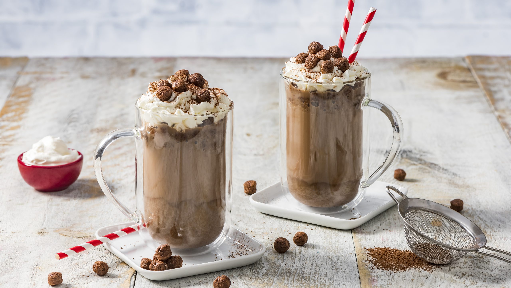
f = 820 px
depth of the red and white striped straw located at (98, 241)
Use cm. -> 73.8
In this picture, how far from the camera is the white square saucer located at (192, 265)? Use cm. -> 71.5
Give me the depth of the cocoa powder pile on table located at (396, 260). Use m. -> 0.747
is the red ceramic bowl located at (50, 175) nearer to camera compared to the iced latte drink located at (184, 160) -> no
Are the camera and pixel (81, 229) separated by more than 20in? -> yes
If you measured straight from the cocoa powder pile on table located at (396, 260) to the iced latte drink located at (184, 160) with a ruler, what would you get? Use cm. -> 21.5
